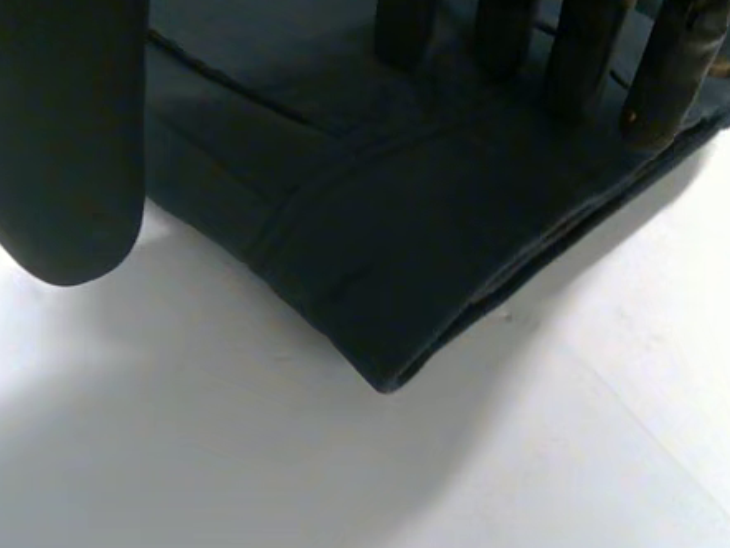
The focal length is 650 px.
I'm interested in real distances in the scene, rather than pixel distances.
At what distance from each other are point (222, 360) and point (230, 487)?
0.082 ft

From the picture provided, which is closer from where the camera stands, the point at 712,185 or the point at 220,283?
the point at 220,283

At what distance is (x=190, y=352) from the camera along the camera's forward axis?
0.441 feet

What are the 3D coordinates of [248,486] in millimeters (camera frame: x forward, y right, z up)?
(125, -22, -39)

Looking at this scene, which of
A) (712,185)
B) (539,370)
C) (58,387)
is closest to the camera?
(58,387)

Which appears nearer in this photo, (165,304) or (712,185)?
(165,304)

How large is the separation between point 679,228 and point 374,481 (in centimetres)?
15.8

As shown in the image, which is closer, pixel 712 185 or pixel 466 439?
pixel 466 439

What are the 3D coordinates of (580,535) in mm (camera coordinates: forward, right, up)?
(145, 48, -58)

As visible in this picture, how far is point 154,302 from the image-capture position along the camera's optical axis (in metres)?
0.137

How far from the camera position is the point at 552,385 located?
6.48 inches

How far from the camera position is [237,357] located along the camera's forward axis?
0.137 m

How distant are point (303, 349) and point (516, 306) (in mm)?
63

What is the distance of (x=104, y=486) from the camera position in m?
0.118

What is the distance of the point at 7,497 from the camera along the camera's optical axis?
11.3cm

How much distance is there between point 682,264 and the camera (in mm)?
215

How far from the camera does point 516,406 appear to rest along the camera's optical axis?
6.17 inches

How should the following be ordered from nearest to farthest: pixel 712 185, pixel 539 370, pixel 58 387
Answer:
1. pixel 58 387
2. pixel 539 370
3. pixel 712 185

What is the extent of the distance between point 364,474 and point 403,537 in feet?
0.046

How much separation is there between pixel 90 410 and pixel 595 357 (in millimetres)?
124

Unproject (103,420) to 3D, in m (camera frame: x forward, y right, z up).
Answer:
(0.123, -0.048, -0.026)

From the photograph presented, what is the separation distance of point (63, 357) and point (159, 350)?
17 millimetres

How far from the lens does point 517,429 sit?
15.3 cm
